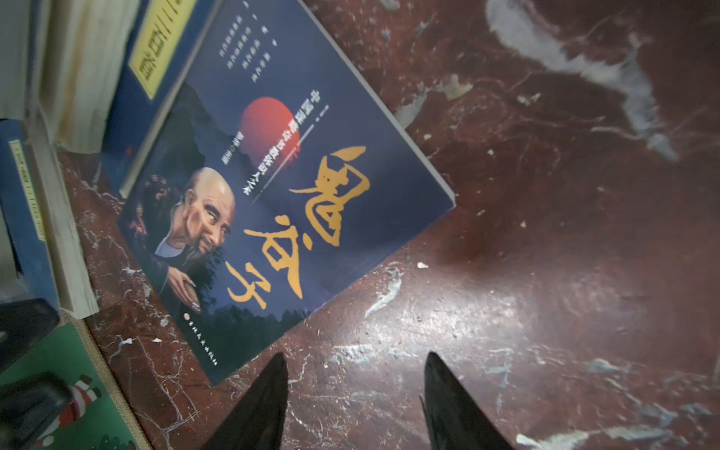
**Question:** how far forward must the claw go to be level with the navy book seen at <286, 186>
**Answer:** 6 centimeters more.

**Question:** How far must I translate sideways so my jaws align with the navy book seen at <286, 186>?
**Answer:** Close to 4 centimeters to the left.

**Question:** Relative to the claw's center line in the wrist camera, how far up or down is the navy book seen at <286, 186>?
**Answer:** Estimate: 4 centimeters up.

